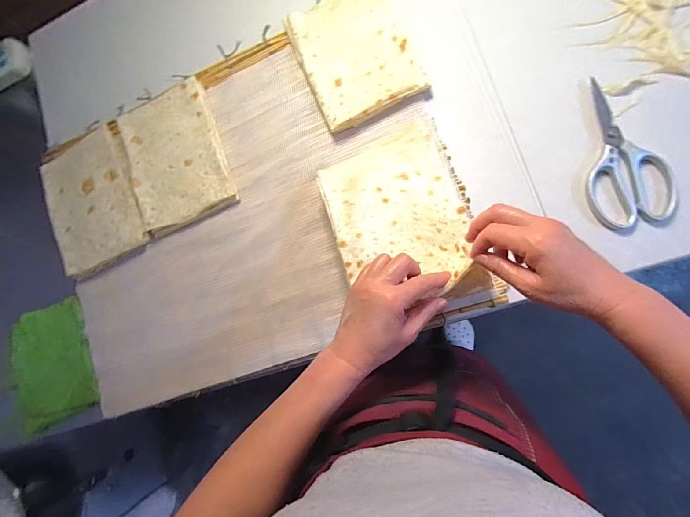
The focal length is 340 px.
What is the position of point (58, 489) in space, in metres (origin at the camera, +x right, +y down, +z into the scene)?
(-0.705, 0.570, 0.847)

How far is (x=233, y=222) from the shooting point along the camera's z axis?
1.880 ft

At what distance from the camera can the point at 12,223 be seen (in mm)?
1088

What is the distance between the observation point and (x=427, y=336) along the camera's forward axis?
1.213 metres

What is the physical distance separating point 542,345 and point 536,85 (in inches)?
44.11

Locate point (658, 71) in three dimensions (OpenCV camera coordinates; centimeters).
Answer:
(41.4, -24.7, 45.5)

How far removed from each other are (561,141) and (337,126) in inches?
12.58

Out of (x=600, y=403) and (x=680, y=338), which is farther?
(x=600, y=403)

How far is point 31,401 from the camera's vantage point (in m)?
0.659

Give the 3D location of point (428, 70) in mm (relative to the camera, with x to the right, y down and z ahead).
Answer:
(123, -275, 504)

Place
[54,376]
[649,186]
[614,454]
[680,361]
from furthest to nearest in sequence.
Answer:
[614,454]
[54,376]
[649,186]
[680,361]

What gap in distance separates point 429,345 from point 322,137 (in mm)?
890

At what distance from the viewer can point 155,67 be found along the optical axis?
851 mm

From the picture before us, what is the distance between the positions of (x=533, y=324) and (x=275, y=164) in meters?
1.215

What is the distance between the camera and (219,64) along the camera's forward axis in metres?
0.608

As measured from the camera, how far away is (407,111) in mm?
524

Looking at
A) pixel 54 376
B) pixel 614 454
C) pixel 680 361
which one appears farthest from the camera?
pixel 614 454

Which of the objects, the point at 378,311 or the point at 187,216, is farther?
the point at 187,216

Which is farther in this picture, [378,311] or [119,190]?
[119,190]

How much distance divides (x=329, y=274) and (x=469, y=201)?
0.235 metres

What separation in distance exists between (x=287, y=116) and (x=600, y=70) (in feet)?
1.488

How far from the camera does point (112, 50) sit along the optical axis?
0.809m

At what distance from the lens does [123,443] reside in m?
1.011
